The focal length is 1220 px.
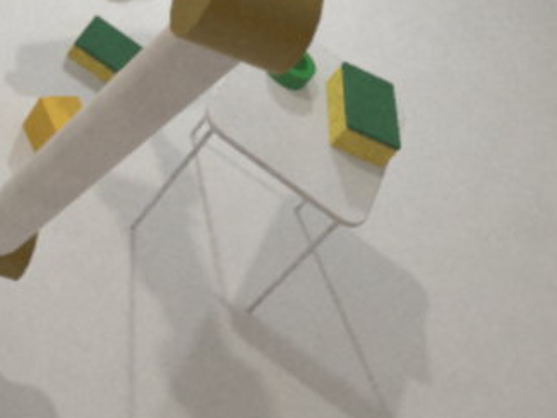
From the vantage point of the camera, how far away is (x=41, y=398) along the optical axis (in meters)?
1.08

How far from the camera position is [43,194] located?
85.2 centimetres

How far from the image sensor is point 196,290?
1272 millimetres

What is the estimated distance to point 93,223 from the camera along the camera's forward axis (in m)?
1.25

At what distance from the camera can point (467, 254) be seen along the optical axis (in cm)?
157.4

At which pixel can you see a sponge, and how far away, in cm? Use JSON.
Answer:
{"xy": [362, 115], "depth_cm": 122.2}
